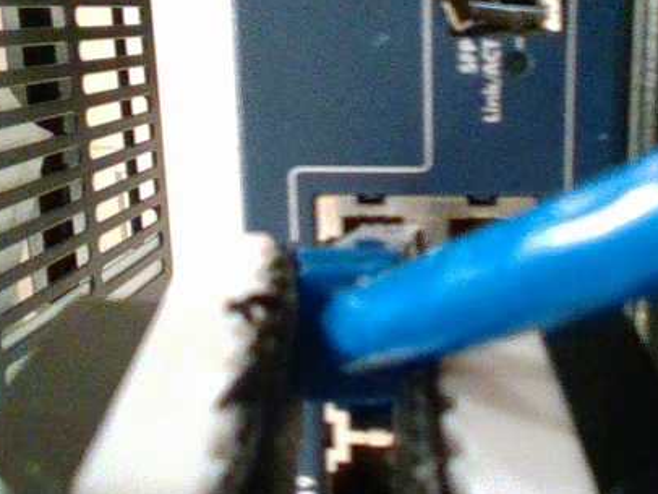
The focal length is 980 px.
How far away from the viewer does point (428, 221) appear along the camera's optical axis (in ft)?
0.38

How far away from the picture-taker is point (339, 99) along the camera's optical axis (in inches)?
4.51

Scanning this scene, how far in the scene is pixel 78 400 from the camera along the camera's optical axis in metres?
0.08

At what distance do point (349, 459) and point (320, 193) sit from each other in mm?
34

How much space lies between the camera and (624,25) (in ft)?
0.35

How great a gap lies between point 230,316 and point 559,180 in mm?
44

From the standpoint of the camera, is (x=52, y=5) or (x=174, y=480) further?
(x=52, y=5)

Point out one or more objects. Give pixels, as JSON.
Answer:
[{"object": "cable", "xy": [626, 230]}]

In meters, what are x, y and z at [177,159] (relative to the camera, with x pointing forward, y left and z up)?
(0.571, 0.086, 0.050)

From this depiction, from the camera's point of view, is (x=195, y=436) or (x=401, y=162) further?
(x=401, y=162)

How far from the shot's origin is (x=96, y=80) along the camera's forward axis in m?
0.46

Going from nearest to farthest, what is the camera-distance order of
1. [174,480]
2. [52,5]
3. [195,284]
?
[174,480] < [195,284] < [52,5]

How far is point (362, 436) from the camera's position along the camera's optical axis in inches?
4.88

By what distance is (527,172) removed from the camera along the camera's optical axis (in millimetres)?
112

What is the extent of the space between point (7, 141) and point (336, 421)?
0.940ft

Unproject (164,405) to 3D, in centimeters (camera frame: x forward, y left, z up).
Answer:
(7.6, 1.3, -1.2)

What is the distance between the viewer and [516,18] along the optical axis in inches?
4.24
